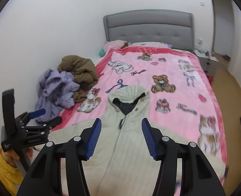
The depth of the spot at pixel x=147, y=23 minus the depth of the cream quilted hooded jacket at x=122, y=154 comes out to 80.8 cm.
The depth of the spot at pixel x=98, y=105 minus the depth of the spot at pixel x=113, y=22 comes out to -68.1 cm.
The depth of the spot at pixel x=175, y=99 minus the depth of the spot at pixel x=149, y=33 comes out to -68.2 cm.
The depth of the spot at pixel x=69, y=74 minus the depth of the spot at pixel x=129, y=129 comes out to 27.9 cm.
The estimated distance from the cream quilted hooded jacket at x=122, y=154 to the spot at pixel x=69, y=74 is 73.3 cm.
